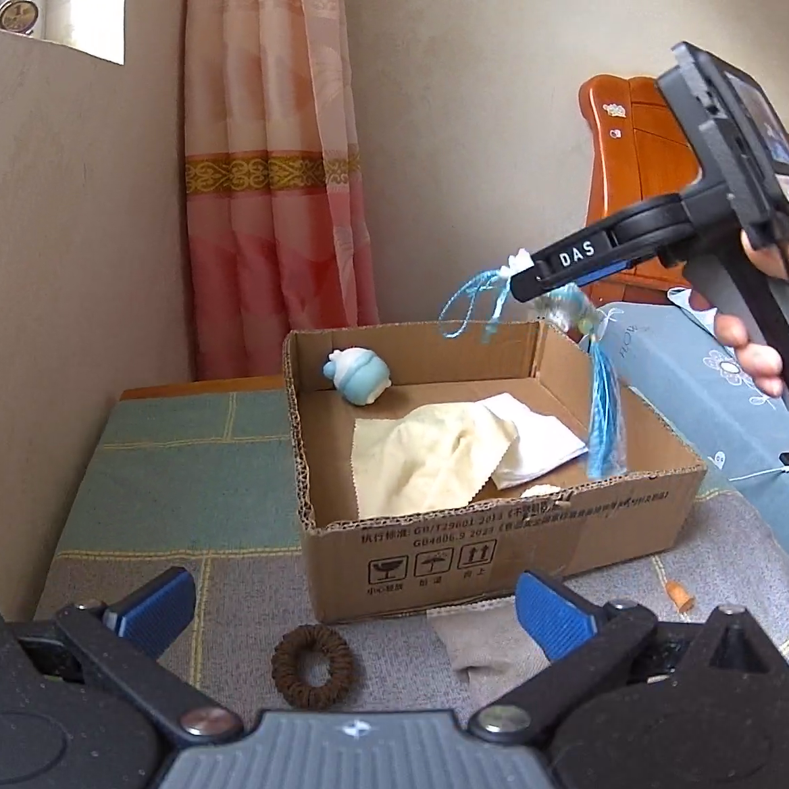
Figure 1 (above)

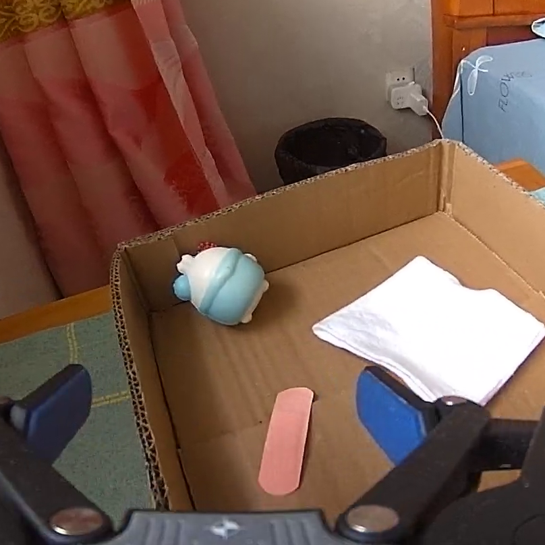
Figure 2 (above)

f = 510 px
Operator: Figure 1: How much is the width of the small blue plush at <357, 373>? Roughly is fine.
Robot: about 0.05m
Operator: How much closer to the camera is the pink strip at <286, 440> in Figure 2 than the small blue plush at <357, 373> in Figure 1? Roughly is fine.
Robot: 0.17m
